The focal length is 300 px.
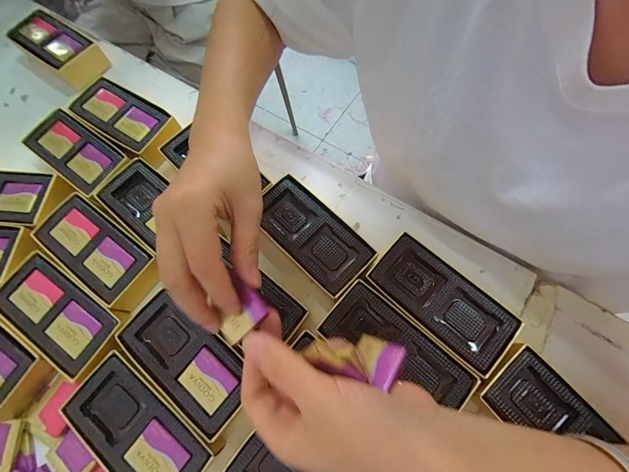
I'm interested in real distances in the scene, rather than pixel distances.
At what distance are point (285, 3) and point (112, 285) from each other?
28.2 centimetres

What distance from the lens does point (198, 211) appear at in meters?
0.163

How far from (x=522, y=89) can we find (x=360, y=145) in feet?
3.435

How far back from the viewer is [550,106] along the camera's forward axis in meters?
0.172

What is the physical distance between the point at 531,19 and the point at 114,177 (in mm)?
344

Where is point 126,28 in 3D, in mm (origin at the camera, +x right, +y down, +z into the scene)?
(-389, -427, 619)

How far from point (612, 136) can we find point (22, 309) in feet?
1.428

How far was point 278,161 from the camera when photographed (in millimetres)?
330

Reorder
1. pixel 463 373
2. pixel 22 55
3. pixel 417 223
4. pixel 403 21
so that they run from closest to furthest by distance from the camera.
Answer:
pixel 403 21
pixel 463 373
pixel 417 223
pixel 22 55

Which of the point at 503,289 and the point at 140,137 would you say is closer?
the point at 503,289

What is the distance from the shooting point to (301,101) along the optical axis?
1256mm

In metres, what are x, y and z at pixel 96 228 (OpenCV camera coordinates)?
(-0.202, -0.007, 0.278)

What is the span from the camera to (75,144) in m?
0.310

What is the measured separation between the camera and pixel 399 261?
258 millimetres

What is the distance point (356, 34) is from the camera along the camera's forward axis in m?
0.240

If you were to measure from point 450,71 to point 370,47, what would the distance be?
0.073 meters

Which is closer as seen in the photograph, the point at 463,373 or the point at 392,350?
the point at 392,350

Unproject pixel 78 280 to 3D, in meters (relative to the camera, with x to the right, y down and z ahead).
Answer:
(-0.207, 0.039, 0.263)

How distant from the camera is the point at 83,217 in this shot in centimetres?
28.3

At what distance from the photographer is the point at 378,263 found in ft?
0.835

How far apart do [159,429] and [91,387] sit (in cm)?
6.5

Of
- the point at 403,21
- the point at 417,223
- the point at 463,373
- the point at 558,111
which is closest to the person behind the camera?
the point at 558,111

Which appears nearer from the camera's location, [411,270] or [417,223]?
[411,270]
